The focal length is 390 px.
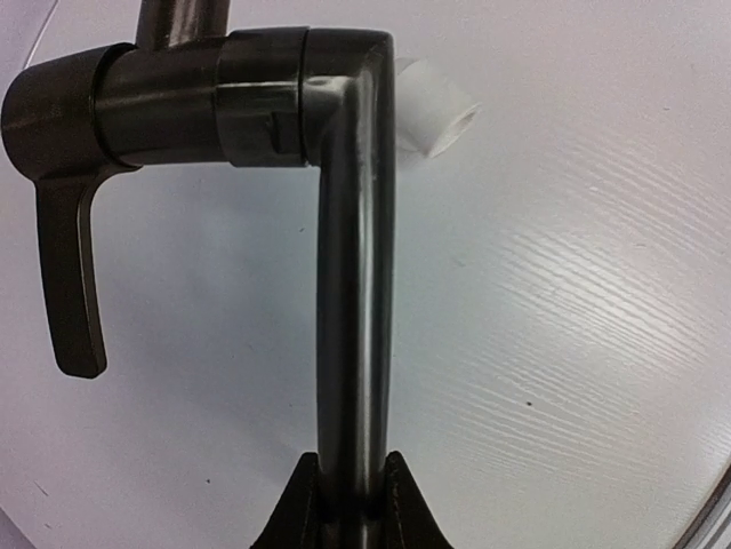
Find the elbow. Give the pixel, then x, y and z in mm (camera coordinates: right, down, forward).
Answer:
(440, 109), at (33, -62, 142)

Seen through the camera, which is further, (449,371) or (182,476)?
(182,476)

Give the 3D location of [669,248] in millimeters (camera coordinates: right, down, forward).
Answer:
(177, -11, 170)

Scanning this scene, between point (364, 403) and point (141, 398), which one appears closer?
point (364, 403)

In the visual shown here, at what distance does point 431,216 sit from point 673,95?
0.175 m

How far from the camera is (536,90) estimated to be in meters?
0.184

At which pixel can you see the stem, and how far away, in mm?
(353, 297), 63 mm

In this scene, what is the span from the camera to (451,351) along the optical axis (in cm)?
19.6

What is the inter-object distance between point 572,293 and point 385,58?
0.563 ft

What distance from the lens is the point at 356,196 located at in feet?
0.201

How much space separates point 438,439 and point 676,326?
15.5 centimetres

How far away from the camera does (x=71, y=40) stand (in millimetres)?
257

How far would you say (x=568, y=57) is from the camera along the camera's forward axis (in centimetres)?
17.9

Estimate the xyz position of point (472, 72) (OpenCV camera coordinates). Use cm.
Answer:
(6.4, -10.8, 19.0)

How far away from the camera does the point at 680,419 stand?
168 millimetres

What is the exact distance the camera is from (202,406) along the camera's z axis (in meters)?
0.228

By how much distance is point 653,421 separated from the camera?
0.564 feet

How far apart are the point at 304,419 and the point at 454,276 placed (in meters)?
0.117

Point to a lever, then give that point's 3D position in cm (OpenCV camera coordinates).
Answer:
[65,275], at (-6.7, 0.2, 7.3)

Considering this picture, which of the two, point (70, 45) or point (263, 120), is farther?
point (70, 45)
